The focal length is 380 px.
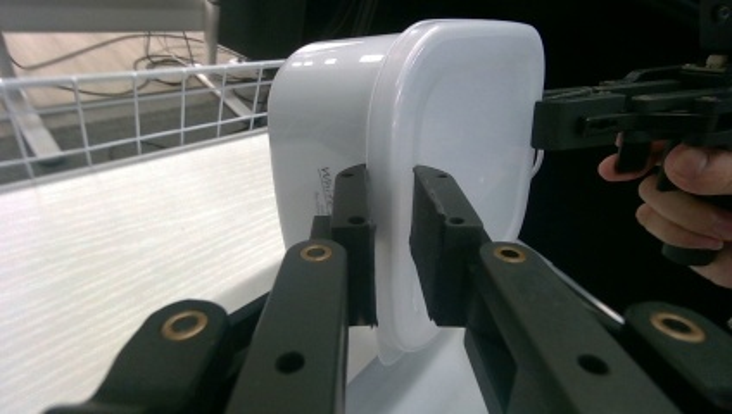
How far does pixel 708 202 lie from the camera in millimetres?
201

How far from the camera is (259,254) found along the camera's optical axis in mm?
422

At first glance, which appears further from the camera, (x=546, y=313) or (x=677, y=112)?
(x=677, y=112)

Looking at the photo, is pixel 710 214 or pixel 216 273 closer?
pixel 710 214

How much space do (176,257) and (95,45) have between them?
5.979 feet

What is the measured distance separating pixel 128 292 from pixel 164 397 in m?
0.36

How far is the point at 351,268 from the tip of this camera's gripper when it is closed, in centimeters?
3.4

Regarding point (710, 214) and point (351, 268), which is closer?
point (351, 268)

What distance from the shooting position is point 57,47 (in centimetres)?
157.4

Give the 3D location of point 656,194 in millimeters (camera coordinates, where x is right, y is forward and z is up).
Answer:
(176, 223, 7)

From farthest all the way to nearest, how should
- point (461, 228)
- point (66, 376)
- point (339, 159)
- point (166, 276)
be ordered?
point (166, 276) > point (66, 376) > point (339, 159) > point (461, 228)

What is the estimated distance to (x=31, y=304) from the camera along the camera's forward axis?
31.4 cm

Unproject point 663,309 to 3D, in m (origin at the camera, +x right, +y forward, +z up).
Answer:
(0.049, 0.061, -0.017)

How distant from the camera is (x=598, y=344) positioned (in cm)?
5.2

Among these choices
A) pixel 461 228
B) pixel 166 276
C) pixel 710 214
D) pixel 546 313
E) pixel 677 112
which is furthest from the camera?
pixel 166 276

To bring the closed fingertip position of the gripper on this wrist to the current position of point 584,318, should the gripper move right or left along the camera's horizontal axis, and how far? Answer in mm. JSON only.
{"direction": "right", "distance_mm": 23}

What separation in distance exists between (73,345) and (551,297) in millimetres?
368

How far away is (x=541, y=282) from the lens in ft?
0.22

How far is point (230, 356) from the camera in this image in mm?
62

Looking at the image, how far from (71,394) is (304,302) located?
1.054ft

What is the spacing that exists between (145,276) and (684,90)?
17.07 inches

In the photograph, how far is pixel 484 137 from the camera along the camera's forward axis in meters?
0.19

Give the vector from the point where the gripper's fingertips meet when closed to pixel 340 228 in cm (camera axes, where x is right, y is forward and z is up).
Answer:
(-1.6, -3.2, 0.2)

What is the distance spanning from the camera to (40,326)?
302 mm

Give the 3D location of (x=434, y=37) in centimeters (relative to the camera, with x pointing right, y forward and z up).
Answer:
(2.3, 12.3, 5.6)

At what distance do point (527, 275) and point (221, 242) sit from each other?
39.9 centimetres

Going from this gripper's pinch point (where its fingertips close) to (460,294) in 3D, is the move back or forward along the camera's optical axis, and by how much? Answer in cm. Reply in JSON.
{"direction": "back", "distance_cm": 2.8}
